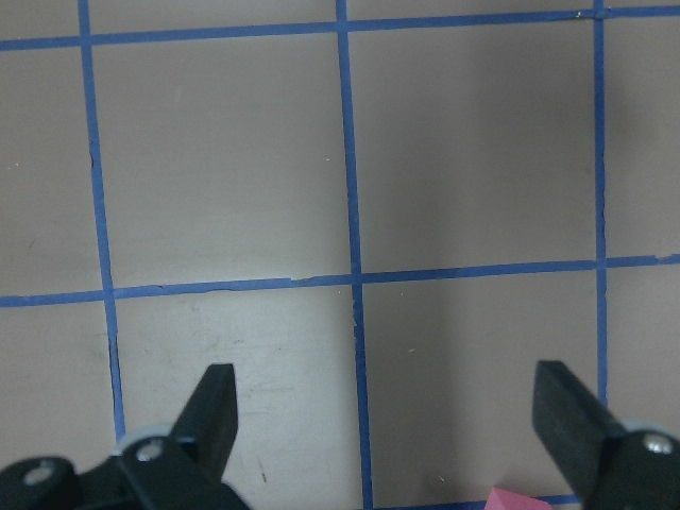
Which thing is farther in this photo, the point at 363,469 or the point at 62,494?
the point at 363,469

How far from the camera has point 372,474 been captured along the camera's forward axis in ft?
1.63

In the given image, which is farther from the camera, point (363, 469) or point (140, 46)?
point (363, 469)

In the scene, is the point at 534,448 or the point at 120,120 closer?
the point at 120,120

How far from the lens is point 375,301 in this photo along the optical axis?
486 mm

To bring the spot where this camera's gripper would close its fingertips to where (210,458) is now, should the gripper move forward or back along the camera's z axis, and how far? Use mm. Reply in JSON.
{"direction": "back", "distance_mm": 43}

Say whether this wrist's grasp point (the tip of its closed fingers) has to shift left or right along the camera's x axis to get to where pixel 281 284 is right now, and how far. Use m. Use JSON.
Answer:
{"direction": "left", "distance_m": 0.077}

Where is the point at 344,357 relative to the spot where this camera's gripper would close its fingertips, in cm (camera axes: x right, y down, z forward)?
(-1.5, 6.4, 33.0)

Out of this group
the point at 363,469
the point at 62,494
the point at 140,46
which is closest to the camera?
the point at 62,494

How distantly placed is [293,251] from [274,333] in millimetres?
83

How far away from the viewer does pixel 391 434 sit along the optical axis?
1.626 feet

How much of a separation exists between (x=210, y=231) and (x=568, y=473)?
1.342 ft

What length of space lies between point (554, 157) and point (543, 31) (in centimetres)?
11.9

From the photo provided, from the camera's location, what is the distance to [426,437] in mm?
496

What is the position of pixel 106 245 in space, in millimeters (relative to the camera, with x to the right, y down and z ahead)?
(-232, -7, 477)

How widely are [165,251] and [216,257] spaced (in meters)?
0.05

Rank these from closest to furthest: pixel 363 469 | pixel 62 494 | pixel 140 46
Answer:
pixel 62 494 → pixel 140 46 → pixel 363 469

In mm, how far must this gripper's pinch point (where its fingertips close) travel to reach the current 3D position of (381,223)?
329

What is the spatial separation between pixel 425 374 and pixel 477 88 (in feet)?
0.92

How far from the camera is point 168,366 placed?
487 millimetres

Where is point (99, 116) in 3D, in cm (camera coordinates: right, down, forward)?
(-23.5, -12.9, 46.8)

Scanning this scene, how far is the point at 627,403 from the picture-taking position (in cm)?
49.7

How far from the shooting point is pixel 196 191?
1.558 ft

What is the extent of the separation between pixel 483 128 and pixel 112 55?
1.171ft

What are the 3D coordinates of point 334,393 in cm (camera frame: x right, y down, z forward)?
(-1.5, 13.9, 49.2)

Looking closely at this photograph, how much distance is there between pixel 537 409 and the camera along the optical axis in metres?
0.14

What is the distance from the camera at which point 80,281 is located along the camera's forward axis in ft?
1.57
